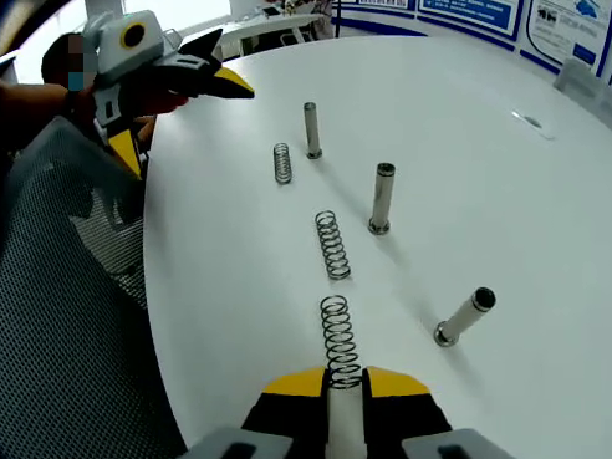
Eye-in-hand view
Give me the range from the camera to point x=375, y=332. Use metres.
Approx. 0.149 metres.
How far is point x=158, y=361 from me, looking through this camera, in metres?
Approx. 0.152 metres.
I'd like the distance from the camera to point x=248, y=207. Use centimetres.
Approx. 23.1 centimetres.
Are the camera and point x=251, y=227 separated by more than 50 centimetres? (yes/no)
No.
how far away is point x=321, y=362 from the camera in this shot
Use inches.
Approx. 5.6 inches.
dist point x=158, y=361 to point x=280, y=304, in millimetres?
Approx. 105 millimetres.
